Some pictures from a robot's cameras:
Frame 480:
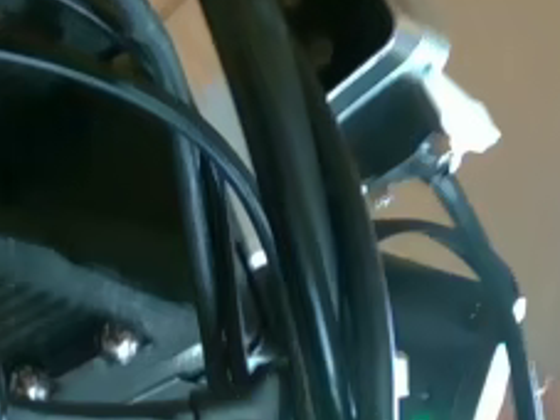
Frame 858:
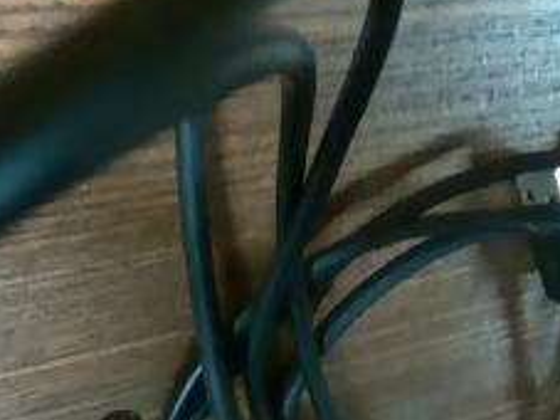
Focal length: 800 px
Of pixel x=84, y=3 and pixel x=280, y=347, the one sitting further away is pixel x=280, y=347.
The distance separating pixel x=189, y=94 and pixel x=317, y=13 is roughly 1 inch.
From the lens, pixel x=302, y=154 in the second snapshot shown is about 5 inches away.
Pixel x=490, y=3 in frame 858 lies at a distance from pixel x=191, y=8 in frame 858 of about 2 inches.
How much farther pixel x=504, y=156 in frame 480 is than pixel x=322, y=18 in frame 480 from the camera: 26 inches.
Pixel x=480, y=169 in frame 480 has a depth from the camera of 33 inches.
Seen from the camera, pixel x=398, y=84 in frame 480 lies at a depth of 7 inches.
